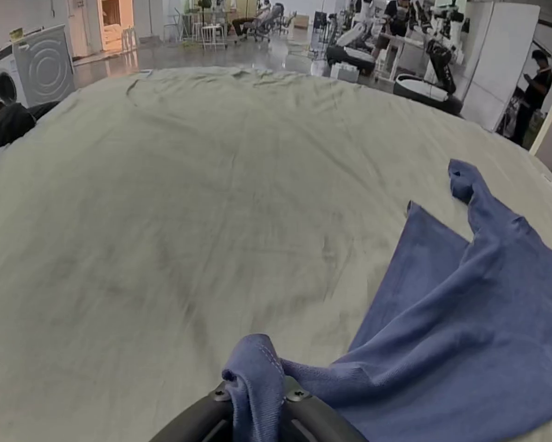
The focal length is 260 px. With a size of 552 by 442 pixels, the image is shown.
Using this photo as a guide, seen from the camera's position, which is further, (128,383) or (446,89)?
(446,89)

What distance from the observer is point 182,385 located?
0.504 ft

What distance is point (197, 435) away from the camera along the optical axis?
5.6 centimetres

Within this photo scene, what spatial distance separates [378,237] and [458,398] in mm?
188

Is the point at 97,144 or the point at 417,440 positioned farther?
the point at 97,144

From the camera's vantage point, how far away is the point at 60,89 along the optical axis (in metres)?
1.65

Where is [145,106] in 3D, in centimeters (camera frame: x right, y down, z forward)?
(-29.5, -28.0, 53.9)

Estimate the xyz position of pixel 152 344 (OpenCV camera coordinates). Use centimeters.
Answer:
(-9.5, 9.3, 17.3)

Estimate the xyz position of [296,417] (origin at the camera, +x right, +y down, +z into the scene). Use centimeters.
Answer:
(0.7, 6.0, 6.6)

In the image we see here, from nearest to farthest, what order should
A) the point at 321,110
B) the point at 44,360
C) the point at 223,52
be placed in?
the point at 44,360 → the point at 321,110 → the point at 223,52

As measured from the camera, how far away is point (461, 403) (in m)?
0.14

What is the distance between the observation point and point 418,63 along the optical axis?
3957 mm

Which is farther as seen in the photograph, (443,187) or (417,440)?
(443,187)

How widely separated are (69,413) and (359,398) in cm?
21.5

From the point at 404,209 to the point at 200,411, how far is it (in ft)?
1.13

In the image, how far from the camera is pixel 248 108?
0.53 m

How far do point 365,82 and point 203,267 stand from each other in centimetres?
363.9

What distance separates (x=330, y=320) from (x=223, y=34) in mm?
6051

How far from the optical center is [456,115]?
2.25 metres

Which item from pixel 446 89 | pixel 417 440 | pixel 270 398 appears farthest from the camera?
pixel 446 89

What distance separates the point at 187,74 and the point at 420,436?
38.77 inches

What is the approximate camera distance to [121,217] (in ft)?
0.89

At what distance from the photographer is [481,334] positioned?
181 millimetres
